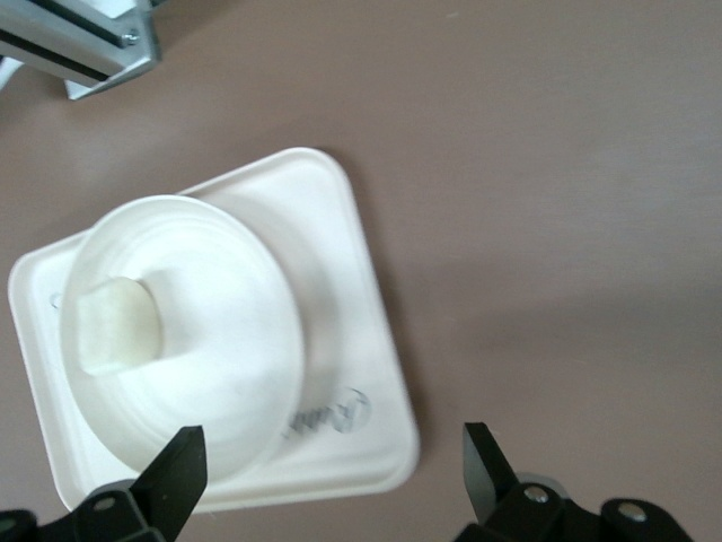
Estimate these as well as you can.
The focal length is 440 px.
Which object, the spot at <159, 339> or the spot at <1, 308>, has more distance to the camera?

spot at <1, 308>

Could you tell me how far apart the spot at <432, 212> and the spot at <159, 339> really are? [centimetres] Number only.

21.5

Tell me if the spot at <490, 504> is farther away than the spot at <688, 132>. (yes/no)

no

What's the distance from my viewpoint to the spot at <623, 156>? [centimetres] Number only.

22.6

